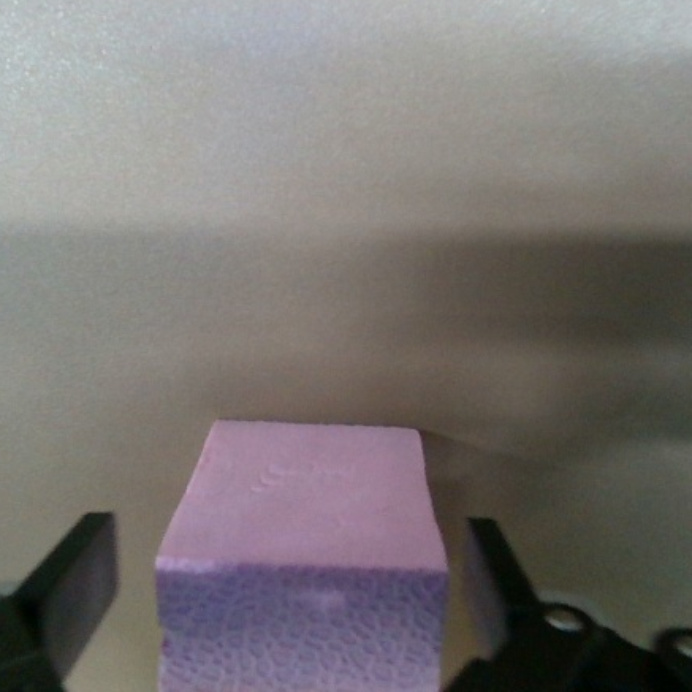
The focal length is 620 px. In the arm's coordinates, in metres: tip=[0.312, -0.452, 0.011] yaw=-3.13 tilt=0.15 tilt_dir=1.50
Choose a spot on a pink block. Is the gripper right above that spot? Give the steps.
Pink block: at (298, 543)
Spot straight below the gripper: (291, 550)
Error right in the picture ≈ 0.005 m
Error up in the picture ≈ 0.026 m
Picture right, in the arm's axes = (cos(yaw), sin(yaw)) = (cos(-3.13), sin(-3.13)) = (-1.000, -0.012)
Picture up, in the arm's axes = (-sin(yaw), cos(yaw)) = (0.012, -1.000)
Move = error right × picture right + error up × picture up = 0.005 × (-1.000, -0.012) + 0.026 × (0.012, -1.000) = (-0.005, -0.026) m
Goal = tip + move = (0.312, -0.452) + (-0.005, -0.026) = (0.307, -0.478) m
Distance to move = √((-0.005)² + (-0.026)²) = 0.026 m
Lined up (within 0.02 m)? 0.026 ≥ 0.02, so no
